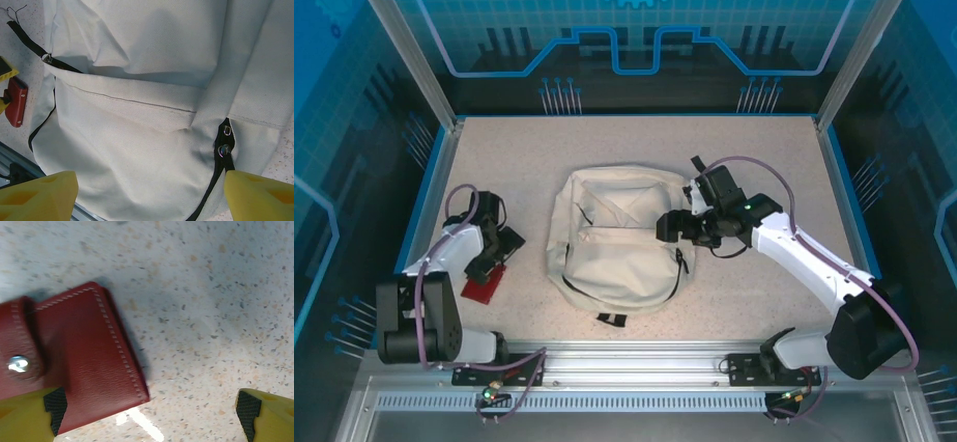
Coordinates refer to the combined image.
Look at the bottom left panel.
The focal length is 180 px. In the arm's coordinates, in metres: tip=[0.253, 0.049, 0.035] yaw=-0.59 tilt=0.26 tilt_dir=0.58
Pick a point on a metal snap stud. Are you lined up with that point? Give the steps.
Metal snap stud: pixel (18, 364)
Spot straight below the gripper: (147, 384)
Offset right in the image ≈ -0.068 m
Offset up in the image ≈ 0.017 m
Image right, in the arm's axes = (cos(yaw), sin(yaw)) = (cos(-0.59), sin(-0.59)) = (0.831, -0.556)
Image up, in the arm's axes = (-sin(yaw), cos(yaw)) = (0.556, 0.831)
Move = offset right × image right + offset up × image up = -0.068 × (0.831, -0.556) + 0.017 × (0.556, 0.831) = (-0.047, 0.052) m
Goal = tip + move = (0.253, 0.049) + (-0.047, 0.052) = (0.206, 0.101) m
Distance to move = √((-0.047)² + 0.052²) = 0.070 m
Lined up (within 0.02 m)? 0.070 ≥ 0.02, so no
